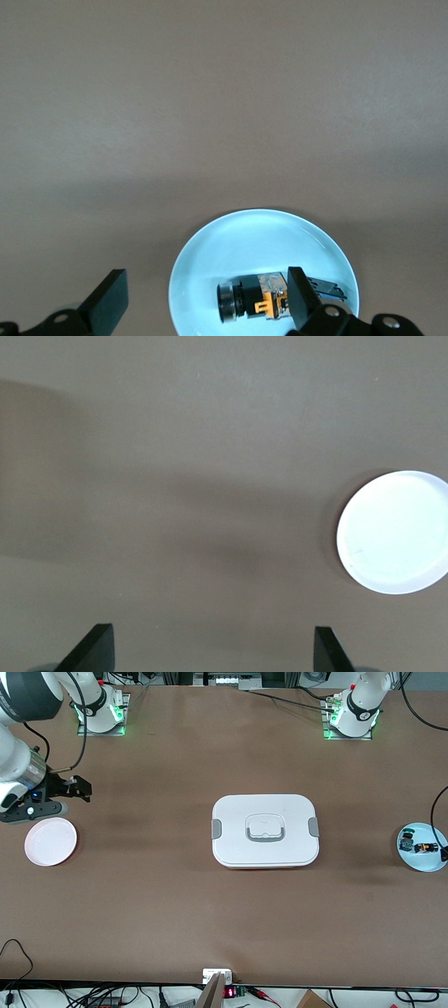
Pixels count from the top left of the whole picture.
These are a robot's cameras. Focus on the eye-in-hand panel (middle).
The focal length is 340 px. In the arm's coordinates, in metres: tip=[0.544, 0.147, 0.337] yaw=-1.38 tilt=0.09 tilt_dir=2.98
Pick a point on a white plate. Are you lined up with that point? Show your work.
White plate: pixel (402, 532)
Where the gripper would land: (236, 504)
Gap right in the picture ≈ 0.244 m
Gap up in the picture ≈ -0.043 m
Picture right, in the arm's axes = (cos(yaw), sin(yaw)) = (cos(-1.38), sin(-1.38)) = (0.190, -0.982)
Picture up, in the arm's axes = (-sin(yaw), cos(yaw)) = (0.982, 0.190)
Move = gap right × picture right + gap up × picture up = 0.244 × (0.190, -0.982) + (-0.043) × (0.982, 0.190) = (0.004, -0.248) m
New position = tip + move = (0.544, 0.147) + (0.004, -0.248) = (0.548, -0.101) m
Distance to move = √(0.004² + (-0.248)²) = 0.248 m
Lined up (within 0.02 m)? 0.248 ≥ 0.02, so no
